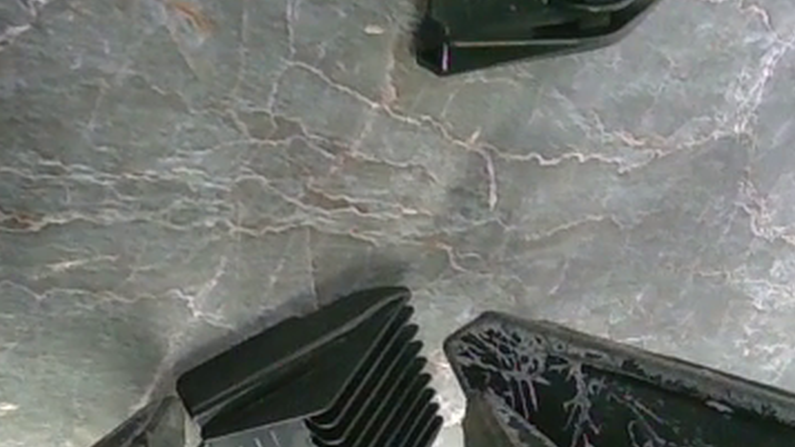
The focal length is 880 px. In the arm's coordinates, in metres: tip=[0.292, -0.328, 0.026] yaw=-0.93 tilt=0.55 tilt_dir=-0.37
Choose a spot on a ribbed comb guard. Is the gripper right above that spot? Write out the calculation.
Ribbed comb guard: pixel (315, 414)
Going straight down, the gripper lands at: (321, 420)
Error right in the picture ≈ -0.001 m
Error up in the picture ≈ 0.002 m
Picture right, in the arm's axes = (cos(yaw), sin(yaw)) = (cos(-0.93), sin(-0.93)) = (0.598, -0.802)
Picture up, in the arm's axes = (-sin(yaw), cos(yaw)) = (0.802, 0.598)
Move = error right × picture right + error up × picture up = -0.001 × (0.598, -0.802) + 0.002 × (0.802, 0.598) = (0.001, 0.002) m
Target = tip + move = (0.292, -0.328) + (0.001, 0.002) = (0.293, -0.326) m
Distance to move = √(0.001² + 0.002²) = 0.002 m
Lined up (within 0.02 m)? 0.002 < 0.02, so yes
